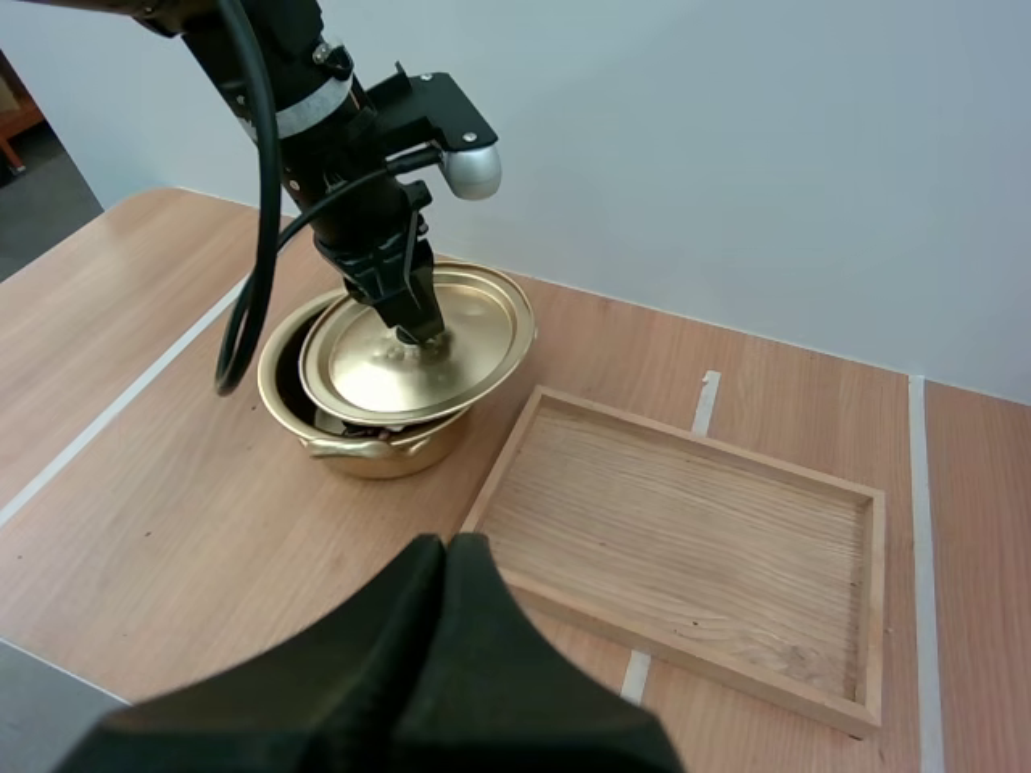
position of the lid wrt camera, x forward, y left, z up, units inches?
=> (16.9, 3.9, 0.3)
